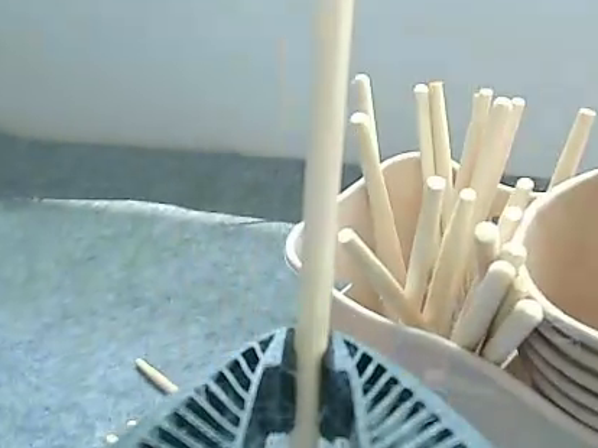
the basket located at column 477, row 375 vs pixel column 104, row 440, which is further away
Pixel column 104, row 440
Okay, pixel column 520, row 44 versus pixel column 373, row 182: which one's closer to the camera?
Pixel column 373, row 182
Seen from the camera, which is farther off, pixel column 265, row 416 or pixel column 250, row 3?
Pixel column 250, row 3
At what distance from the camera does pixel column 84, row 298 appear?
About 458mm
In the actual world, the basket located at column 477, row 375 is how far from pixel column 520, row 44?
About 338mm
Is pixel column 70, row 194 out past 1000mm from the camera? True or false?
False
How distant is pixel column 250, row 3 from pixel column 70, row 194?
About 229mm
